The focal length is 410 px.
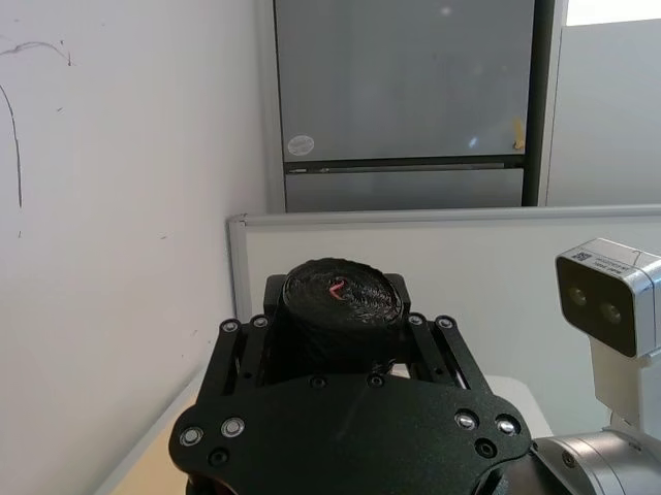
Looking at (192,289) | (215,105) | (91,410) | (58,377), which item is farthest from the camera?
(215,105)

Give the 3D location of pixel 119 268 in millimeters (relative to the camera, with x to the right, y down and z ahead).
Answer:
(-249, 19, 475)

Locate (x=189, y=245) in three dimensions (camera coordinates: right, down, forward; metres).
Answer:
(-0.222, -0.010, 0.639)

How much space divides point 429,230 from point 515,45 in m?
0.491

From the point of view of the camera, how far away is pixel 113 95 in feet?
1.512

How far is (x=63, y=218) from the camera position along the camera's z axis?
0.394 meters

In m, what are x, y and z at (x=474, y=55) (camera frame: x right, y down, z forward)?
(0.318, -0.438, 0.896)

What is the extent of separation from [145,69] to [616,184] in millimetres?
968

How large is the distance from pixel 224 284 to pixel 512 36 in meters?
0.809

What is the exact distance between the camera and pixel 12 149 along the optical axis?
34.1cm

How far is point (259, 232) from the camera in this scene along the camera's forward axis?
770mm

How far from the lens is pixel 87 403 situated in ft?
1.394

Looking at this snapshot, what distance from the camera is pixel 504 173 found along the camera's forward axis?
0.958 meters

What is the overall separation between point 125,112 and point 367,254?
0.460 metres

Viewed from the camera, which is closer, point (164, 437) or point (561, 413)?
point (164, 437)

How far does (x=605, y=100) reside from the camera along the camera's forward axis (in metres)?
0.868

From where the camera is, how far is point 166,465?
390mm

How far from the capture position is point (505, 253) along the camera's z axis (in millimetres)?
752

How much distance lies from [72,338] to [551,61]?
3.280 ft

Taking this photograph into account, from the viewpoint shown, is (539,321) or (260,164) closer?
(539,321)

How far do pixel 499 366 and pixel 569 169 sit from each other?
47.6 centimetres

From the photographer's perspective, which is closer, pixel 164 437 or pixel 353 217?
pixel 164 437

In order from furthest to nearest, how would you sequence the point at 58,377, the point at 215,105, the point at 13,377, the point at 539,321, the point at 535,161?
the point at 535,161
the point at 539,321
the point at 215,105
the point at 58,377
the point at 13,377
